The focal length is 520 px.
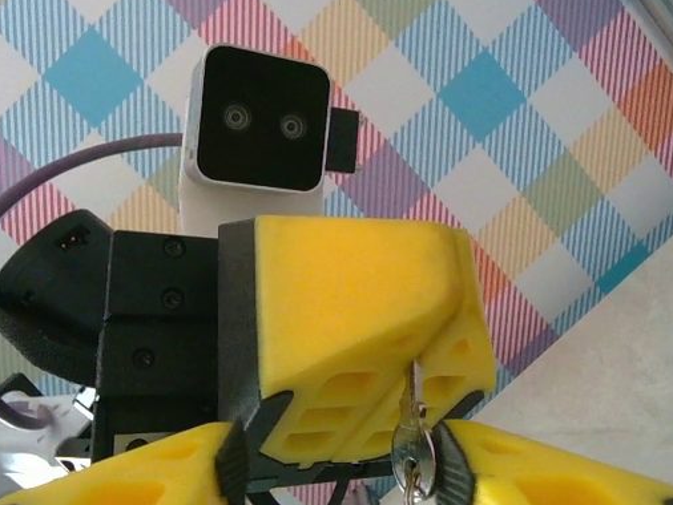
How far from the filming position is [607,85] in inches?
27.83

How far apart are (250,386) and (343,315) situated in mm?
24

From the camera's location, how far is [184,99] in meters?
0.651

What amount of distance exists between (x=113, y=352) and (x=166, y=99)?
57.9 cm

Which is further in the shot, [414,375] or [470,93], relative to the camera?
[470,93]

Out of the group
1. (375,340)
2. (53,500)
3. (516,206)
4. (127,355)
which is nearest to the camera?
(53,500)

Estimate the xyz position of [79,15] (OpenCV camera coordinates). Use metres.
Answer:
(-0.312, -0.288, 0.623)

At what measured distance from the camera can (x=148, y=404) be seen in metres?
0.140

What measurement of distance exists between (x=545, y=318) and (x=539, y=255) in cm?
9.2

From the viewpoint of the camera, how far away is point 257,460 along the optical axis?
4.39 inches

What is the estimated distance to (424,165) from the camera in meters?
0.697

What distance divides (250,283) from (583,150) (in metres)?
0.725

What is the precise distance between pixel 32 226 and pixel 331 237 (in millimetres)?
668

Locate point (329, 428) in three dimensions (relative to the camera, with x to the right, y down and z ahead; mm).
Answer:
(-2, 36, 108)

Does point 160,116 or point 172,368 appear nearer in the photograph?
point 172,368

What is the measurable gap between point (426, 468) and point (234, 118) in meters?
0.117

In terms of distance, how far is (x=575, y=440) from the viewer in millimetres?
536

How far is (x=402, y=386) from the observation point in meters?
0.101

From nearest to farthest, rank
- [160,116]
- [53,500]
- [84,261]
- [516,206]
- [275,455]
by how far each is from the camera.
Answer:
[53,500]
[275,455]
[84,261]
[160,116]
[516,206]

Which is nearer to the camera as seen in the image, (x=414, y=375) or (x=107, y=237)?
(x=414, y=375)

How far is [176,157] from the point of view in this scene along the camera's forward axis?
649 millimetres

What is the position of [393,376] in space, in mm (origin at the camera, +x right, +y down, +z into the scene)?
(10, 23, 97)

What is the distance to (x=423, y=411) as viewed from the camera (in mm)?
97
